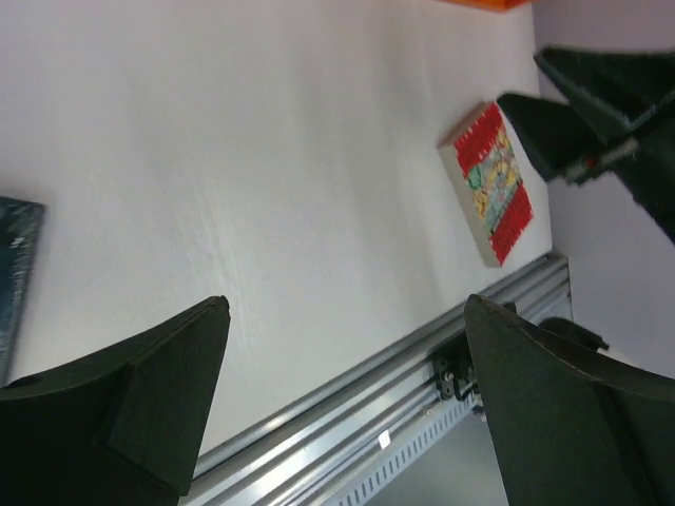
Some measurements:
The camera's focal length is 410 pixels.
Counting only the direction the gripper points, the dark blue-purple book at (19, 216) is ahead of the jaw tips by 9 centimeters.
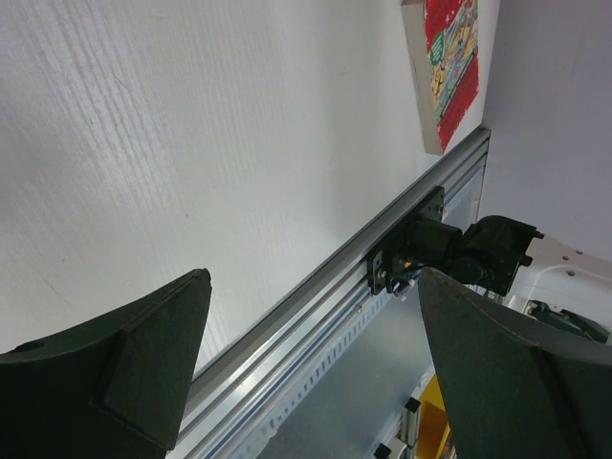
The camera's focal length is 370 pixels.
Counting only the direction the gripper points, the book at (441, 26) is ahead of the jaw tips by 32 centimeters.
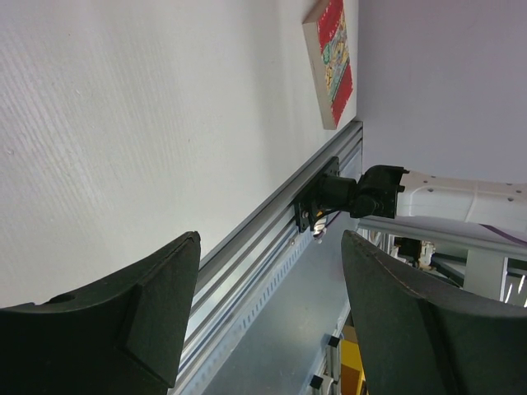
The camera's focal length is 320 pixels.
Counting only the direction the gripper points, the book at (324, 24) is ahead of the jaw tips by 43 centimeters.
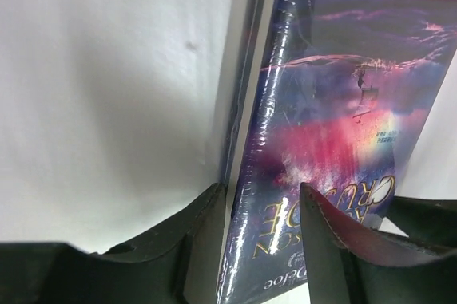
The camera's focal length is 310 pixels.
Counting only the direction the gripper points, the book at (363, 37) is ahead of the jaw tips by 5 centimeters.
